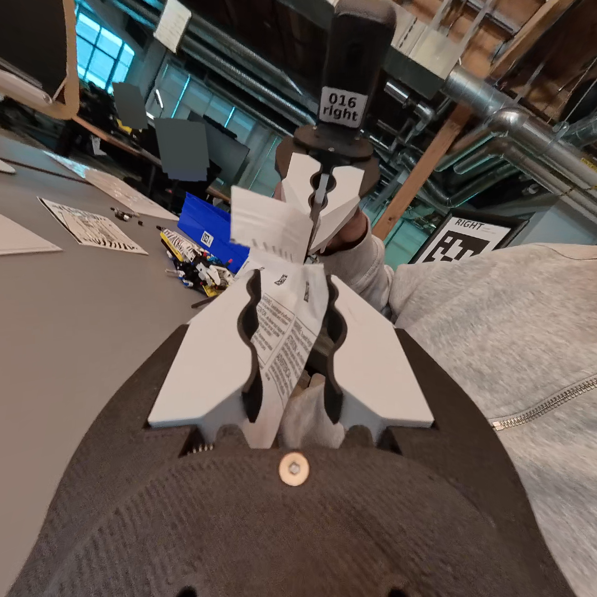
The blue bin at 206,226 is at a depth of 2 ft.
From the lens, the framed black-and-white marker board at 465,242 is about 2 ft away.
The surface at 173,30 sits 7 ft from the camera.
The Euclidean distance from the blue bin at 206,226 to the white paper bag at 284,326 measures 2 ft.
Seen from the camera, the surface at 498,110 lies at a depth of 7 ft.
